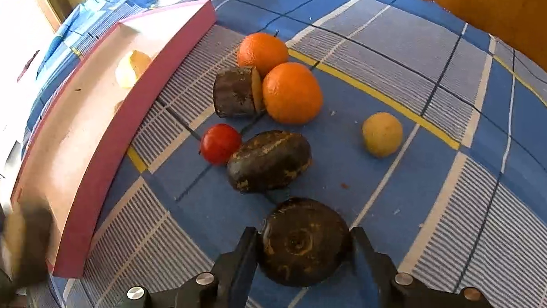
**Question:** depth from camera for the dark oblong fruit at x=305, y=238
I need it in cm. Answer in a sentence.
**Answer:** Looking through the camera, the dark oblong fruit at x=305, y=238 is about 10.6 cm away.

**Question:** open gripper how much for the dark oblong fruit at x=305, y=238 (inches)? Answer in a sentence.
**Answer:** The physical width of the dark oblong fruit at x=305, y=238 comes out to 1.6 in.

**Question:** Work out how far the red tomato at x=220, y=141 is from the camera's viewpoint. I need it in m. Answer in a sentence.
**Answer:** The red tomato at x=220, y=141 has a depth from the camera of 0.138 m.

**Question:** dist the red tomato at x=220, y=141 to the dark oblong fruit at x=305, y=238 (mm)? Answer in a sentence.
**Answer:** The real-world distance between the red tomato at x=220, y=141 and the dark oblong fruit at x=305, y=238 is approximately 77 mm.

